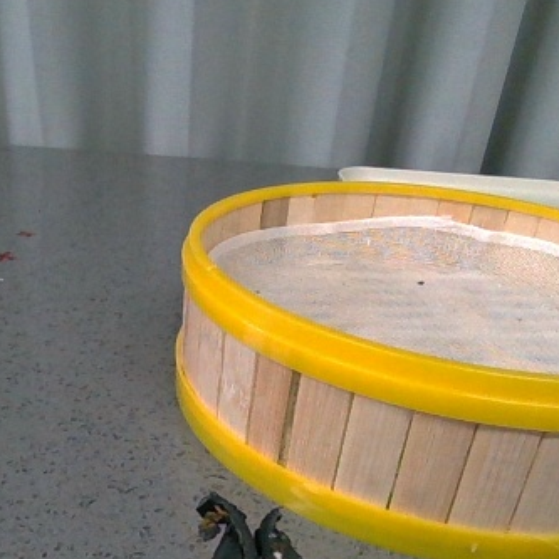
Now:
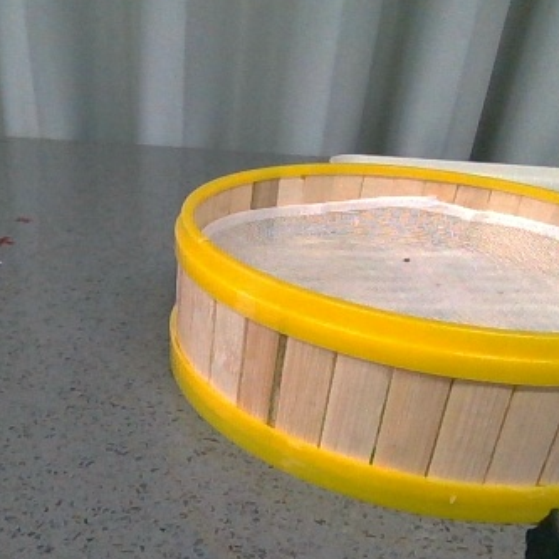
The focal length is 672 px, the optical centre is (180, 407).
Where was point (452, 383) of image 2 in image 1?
[476, 429]
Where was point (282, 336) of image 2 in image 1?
[295, 373]
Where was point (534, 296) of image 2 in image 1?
[554, 323]
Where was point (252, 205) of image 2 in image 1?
[261, 225]
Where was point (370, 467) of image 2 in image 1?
[386, 512]
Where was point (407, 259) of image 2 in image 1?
[421, 282]
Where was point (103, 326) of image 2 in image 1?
[106, 349]
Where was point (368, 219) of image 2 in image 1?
[381, 239]
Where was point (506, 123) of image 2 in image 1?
[518, 132]
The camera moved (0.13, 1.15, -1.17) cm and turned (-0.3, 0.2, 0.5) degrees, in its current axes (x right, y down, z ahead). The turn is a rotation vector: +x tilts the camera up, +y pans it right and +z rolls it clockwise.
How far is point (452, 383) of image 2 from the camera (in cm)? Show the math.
Match in image 1: (476, 429)
Lens distortion: small
Without the rotation = (476, 429) rotated by (0.3, -0.2, -0.5) degrees = (473, 423)
Shift in y = 423 - 383 = 40 px
Pixels from centre = 423 - 407 = 16 px
Depth = (focal length * move down - pixels from centre * move ahead) / shift = (672 * 1.15 - 16 * (-1.17)) / 40 = (772.8 - (-18.72)) / 40 = 791.52 / 40 = 19.8 cm
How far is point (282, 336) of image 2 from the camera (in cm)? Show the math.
Match in image 1: (295, 373)
Lens distortion: small
Without the rotation = (295, 373) rotated by (0.3, -0.2, -0.5) degrees = (292, 369)
Shift in y = 369 - 336 = 33 px
Pixels from centre = 369 - 407 = -38 px
Depth = (focal length * move down - pixels from centre * move ahead) / shift = (672 * 1.15 - (-38) * (-1.17)) / 33 = (772.8 - 44.46) / 33 = 728.34 / 33 = 22.1 cm
